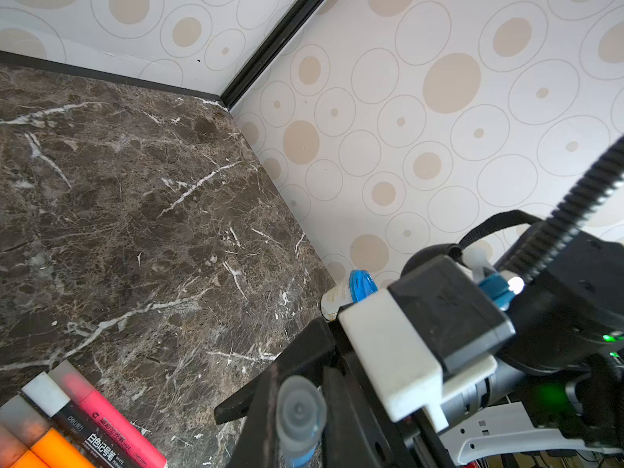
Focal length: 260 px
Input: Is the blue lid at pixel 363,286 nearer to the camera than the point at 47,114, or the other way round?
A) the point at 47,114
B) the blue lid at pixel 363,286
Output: A)
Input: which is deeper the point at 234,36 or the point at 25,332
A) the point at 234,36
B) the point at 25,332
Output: A)
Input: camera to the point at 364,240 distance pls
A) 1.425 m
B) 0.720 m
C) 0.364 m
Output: B)
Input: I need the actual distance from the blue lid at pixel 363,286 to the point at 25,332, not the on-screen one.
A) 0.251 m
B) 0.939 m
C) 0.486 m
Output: C)
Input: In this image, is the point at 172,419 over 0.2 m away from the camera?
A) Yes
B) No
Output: A)
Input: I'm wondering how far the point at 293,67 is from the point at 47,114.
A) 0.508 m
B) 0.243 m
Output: A)
